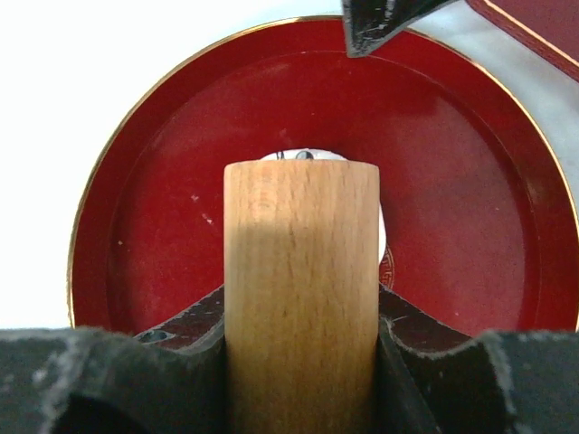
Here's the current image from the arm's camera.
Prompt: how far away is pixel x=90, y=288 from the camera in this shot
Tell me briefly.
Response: Roughly 219 mm from the viewpoint.

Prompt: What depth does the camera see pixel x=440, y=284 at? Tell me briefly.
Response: Approximately 249 mm.

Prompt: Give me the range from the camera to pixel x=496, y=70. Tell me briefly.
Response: 261 mm from the camera.

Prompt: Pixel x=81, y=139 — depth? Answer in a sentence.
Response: I'd estimate 233 mm.

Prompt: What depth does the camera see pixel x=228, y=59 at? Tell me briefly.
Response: 227 mm or so.

